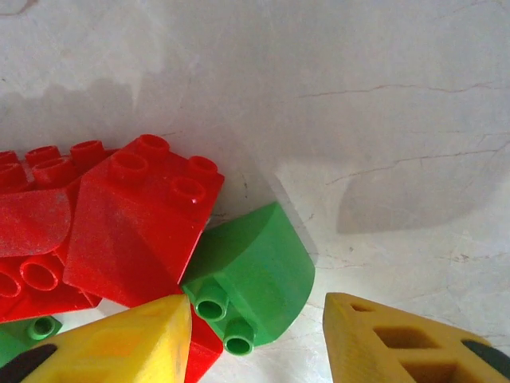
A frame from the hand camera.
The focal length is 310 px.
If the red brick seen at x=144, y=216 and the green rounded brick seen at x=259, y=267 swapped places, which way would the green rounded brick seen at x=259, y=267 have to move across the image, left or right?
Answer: left
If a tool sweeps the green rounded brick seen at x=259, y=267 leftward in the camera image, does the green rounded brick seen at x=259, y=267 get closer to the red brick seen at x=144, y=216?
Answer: yes
